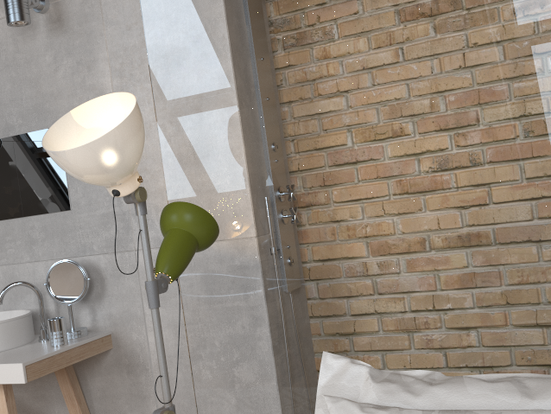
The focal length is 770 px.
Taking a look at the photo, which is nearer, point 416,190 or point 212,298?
point 416,190

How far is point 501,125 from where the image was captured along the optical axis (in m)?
2.02

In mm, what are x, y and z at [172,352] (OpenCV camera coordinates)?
(-436, 612, 3214)

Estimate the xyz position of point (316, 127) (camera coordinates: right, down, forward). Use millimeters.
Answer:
(118, -229, 2219)

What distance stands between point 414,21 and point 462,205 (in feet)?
1.68

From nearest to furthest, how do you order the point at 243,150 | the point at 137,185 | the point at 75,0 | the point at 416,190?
the point at 137,185 < the point at 416,190 < the point at 243,150 < the point at 75,0

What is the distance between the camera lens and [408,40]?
2098 mm

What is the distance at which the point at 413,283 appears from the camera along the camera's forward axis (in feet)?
7.03

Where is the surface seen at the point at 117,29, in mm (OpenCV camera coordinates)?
(-668, -751, 3207)

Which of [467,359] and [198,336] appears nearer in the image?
[467,359]

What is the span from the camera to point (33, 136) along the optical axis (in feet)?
11.2

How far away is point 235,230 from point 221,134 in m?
0.30

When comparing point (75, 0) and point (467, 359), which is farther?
point (75, 0)

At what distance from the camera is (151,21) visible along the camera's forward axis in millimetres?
2412

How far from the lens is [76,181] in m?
3.35

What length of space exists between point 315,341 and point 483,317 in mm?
486

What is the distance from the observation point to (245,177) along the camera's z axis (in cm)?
232

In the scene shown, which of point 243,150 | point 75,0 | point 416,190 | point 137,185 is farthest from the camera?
point 75,0

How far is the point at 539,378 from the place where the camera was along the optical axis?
1.81 metres

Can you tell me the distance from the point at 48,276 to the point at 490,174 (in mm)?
2019

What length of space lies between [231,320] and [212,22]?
36.1 inches

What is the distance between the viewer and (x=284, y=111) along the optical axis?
2.26 metres

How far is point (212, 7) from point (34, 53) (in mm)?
1396
